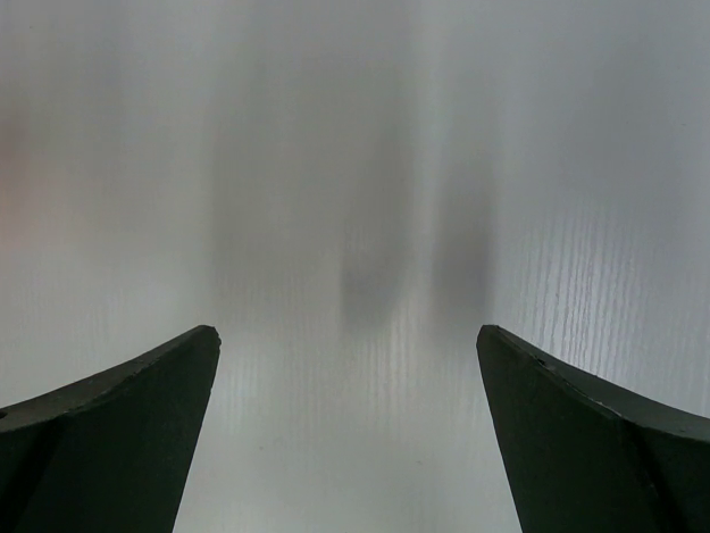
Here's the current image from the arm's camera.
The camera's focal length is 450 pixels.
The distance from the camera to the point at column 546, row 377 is 96 mm.
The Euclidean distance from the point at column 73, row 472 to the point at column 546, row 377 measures 93 mm.
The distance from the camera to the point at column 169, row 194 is 268 mm.
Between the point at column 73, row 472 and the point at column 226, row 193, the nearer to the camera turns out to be the point at column 73, row 472.
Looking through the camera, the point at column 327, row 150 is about 242 mm away.
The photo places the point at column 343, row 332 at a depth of 247 mm.
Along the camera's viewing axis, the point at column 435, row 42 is 225 mm out.
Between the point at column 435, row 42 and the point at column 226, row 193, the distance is 140 mm.
